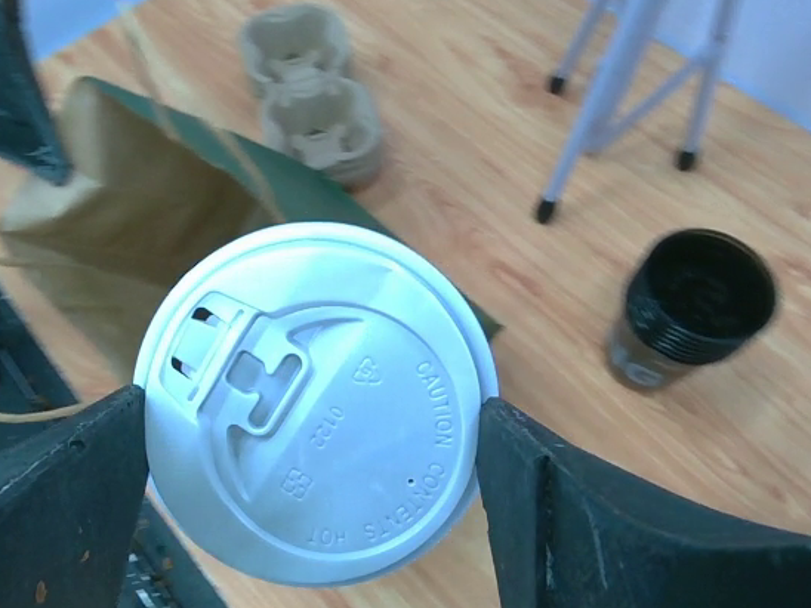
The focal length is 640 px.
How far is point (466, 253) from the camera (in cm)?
59.3
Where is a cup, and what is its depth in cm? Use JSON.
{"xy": [699, 296], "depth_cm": 47.0}
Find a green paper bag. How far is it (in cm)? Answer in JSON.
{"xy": [154, 203], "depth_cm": 41.3}
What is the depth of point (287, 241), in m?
0.14
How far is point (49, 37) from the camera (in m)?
0.77
